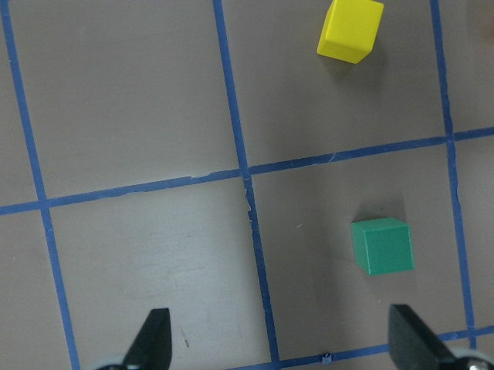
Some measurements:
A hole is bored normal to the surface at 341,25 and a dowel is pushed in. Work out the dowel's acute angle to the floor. 89 deg.
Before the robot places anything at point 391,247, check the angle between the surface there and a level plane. 1 deg.
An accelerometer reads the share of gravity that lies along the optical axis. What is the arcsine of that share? 86 deg.
